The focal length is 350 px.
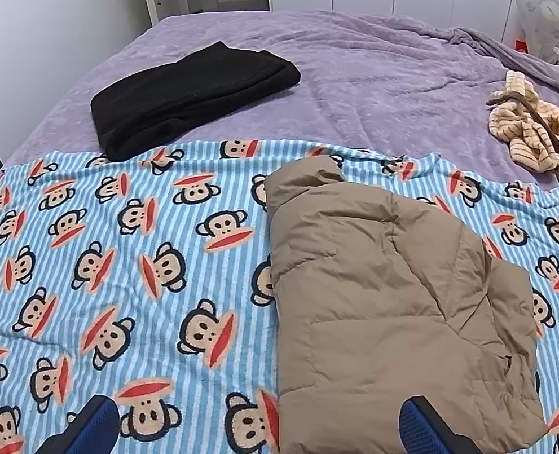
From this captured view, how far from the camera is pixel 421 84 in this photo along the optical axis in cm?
88.2

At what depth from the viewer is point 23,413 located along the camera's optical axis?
0.313m

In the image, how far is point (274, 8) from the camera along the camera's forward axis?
199.7cm

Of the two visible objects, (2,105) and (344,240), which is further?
(2,105)

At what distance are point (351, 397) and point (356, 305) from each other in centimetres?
8.7

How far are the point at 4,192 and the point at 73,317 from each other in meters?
0.397

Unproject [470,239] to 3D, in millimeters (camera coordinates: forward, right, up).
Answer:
(352, 216, -5)

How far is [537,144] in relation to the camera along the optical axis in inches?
24.85

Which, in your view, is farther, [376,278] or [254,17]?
[254,17]

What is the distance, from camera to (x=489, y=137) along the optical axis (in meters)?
0.739

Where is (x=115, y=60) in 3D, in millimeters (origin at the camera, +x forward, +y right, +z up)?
(1019, -545, 611)

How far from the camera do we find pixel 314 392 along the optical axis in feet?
0.890

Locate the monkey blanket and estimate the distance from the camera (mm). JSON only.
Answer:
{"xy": [86, 281], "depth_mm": 454}

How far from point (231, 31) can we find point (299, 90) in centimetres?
56.9

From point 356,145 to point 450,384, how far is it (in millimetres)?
502

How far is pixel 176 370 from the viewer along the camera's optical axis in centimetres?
36.9

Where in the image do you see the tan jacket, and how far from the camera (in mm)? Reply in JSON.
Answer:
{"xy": [396, 304], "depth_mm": 313}

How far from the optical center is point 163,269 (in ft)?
1.521

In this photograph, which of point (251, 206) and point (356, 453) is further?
point (251, 206)
